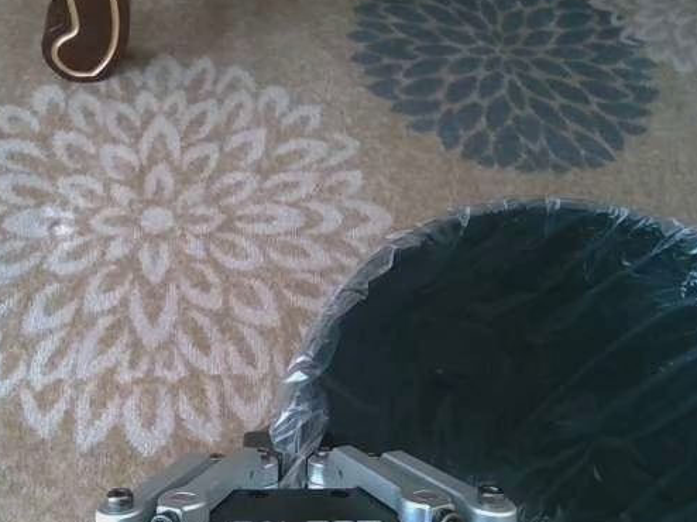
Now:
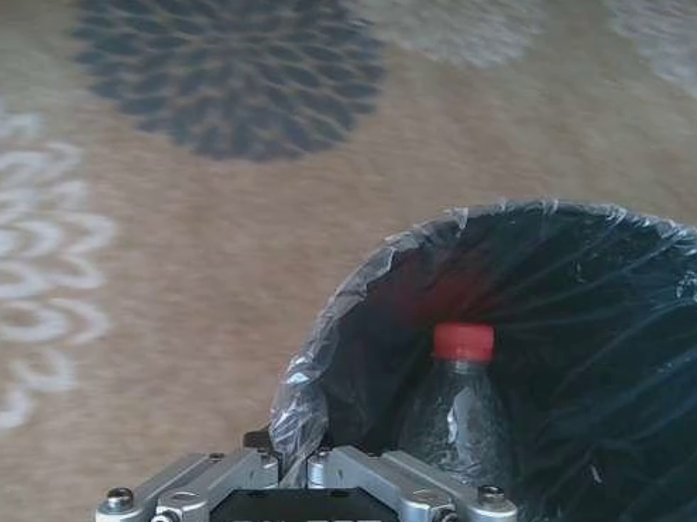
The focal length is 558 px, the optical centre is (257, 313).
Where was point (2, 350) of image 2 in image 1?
[288, 314]
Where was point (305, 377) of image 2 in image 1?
moved
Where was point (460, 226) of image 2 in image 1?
moved
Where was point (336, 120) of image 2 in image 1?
[604, 138]
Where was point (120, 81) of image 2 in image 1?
[394, 82]
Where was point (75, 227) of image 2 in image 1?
[354, 213]
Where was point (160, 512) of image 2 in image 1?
moved
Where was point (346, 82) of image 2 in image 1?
[615, 101]
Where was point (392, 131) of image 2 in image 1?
[664, 155]
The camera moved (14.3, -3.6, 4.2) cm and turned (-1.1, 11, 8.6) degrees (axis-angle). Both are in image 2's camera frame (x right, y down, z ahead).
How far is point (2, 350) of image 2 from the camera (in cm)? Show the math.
Same point in image 1: (288, 314)
Lens distortion: small
Corrected for the turn = (288, 314) rotated by (1.1, -11, -8.6) degrees = (180, 307)
Parallax in x = 180 - 2 = 178 px
Pixels from centre = 180 - 257 = -77 px
Depth = (focal length * move right - pixels from centre * move ahead) / parallax = (558 * 14.3 - (-77) * 4.2) / 178 = (7979.4 - (-323.4)) / 178 = 8302.8 / 178 = 46.6 cm
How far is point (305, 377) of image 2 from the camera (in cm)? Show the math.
Same point in image 1: it moved, so can't triangulate
Estimated depth: about 18.0 cm
